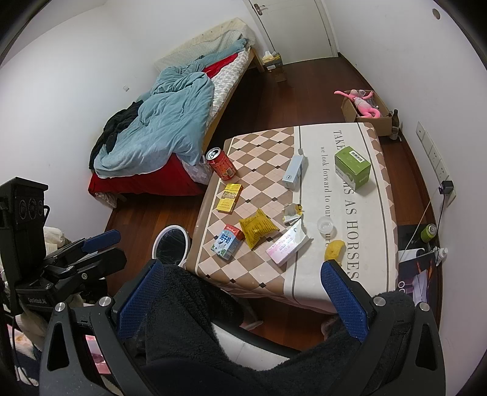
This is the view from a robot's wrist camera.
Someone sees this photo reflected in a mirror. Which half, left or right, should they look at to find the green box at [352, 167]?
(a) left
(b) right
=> a
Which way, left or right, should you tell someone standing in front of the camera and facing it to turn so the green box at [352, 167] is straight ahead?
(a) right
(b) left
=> b
